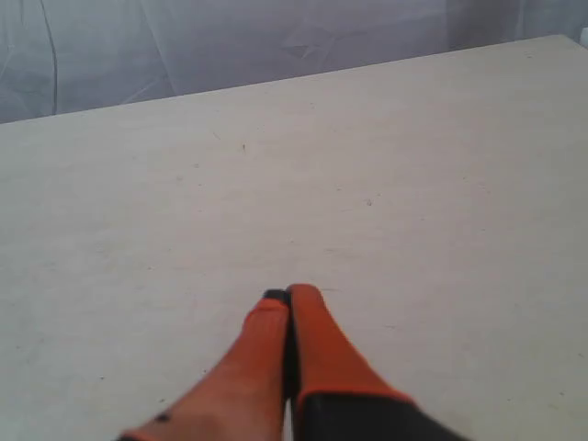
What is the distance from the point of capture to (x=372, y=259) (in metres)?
0.36

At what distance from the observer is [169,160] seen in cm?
53.7

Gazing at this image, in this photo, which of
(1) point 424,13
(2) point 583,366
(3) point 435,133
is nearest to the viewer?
(2) point 583,366

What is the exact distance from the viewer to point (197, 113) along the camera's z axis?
0.63 metres

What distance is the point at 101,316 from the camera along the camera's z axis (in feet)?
1.17

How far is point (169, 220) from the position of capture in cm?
44.3

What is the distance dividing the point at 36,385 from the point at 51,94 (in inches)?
26.75

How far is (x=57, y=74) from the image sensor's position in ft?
2.70

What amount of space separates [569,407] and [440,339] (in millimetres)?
76

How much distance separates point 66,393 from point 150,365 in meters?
0.06

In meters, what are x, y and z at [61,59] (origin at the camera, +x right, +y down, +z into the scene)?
(-0.406, -0.249, 0.803)

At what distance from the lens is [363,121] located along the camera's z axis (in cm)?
53.9

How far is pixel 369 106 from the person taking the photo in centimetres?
56.6

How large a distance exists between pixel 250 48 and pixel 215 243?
47.3 cm

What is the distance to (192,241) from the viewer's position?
1.353 ft

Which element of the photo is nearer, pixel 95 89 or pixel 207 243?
pixel 207 243

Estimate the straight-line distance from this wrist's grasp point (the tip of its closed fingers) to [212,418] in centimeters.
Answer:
5.8

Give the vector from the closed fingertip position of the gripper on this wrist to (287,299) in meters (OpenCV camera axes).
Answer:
(-0.001, -0.008, -0.012)

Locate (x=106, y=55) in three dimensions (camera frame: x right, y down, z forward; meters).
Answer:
(-0.324, -0.253, 0.794)

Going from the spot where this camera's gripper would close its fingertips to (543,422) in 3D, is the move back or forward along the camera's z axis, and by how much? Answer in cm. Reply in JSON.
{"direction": "forward", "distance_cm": 12.8}

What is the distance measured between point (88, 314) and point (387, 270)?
236mm

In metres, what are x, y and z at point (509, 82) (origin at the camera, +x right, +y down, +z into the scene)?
(0.264, -0.144, 0.555)

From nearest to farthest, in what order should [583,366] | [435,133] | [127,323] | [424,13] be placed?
[583,366], [127,323], [435,133], [424,13]

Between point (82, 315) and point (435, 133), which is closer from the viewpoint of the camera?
point (82, 315)

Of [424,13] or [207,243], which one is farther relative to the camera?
[424,13]

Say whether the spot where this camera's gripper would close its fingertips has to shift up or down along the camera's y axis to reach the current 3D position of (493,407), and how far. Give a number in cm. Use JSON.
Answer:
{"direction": "down", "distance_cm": 8.5}

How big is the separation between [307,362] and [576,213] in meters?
0.36
